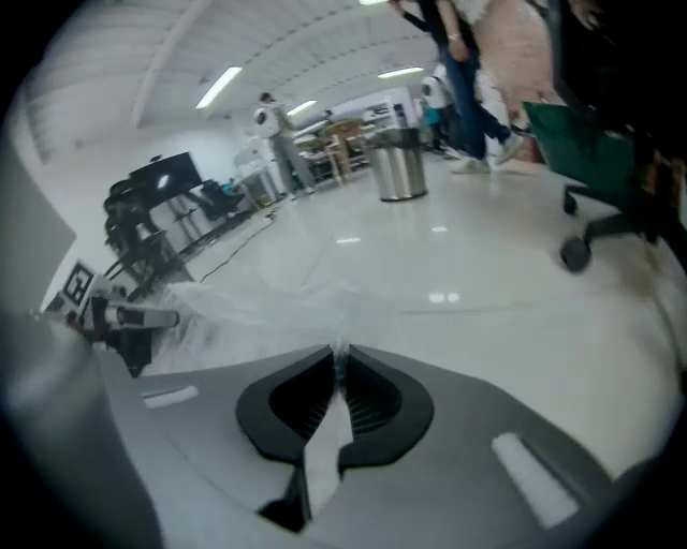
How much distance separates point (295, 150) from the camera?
6.139 ft

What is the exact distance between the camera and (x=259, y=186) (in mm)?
3264

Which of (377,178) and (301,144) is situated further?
(301,144)

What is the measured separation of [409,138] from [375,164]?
188mm

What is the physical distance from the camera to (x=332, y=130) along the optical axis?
1.56 metres

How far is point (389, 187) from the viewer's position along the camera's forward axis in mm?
673

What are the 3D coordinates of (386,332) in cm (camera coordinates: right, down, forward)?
(6.6, 9.6, 23.0)

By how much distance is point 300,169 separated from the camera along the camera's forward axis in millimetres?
2016

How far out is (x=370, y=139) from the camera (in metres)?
0.56

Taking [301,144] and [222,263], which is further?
[301,144]

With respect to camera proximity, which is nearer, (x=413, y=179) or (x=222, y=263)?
(x=413, y=179)

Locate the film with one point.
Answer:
(247, 295)

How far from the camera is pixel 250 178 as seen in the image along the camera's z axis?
283.8 cm

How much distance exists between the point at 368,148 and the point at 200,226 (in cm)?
343.3

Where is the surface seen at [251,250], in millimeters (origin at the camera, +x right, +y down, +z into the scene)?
(-481, -100, 784)

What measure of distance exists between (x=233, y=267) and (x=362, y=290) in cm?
64.8

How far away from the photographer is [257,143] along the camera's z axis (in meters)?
3.24

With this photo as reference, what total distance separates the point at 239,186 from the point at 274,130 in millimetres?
1724
